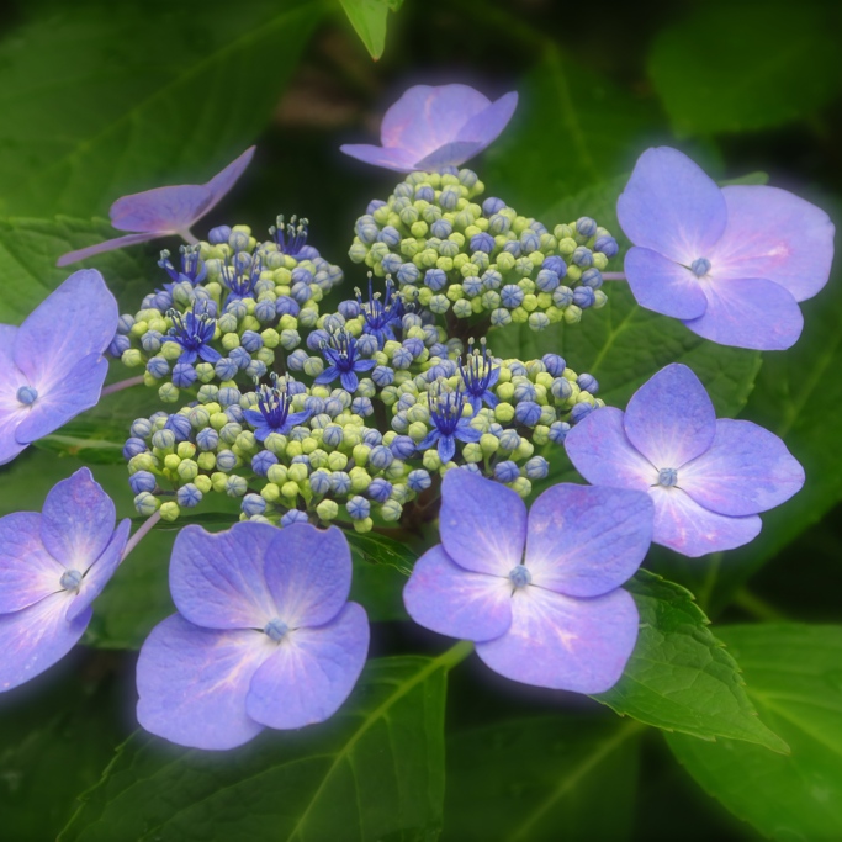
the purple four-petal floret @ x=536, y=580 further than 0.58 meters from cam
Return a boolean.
False
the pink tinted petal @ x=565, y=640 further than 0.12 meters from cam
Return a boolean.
True
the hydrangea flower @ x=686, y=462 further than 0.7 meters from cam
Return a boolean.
False
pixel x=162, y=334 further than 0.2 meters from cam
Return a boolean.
True
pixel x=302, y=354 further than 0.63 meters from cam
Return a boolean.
False
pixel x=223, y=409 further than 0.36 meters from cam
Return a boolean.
False
